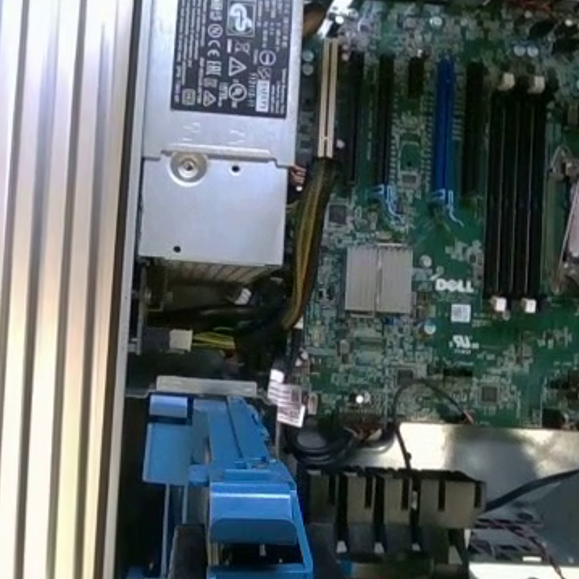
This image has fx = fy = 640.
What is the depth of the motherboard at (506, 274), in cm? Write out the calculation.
Actual size ~ 28.5 cm
Opposite edges: (506, 5), (506, 426)
Size in the image = 426 - 5 = 421 px
Depth = focal length * actual size / size in the image = 640 * 28.5 / 421 = 43.3 cm
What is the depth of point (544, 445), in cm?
43.5
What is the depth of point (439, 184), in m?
0.417
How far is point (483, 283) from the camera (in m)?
0.421
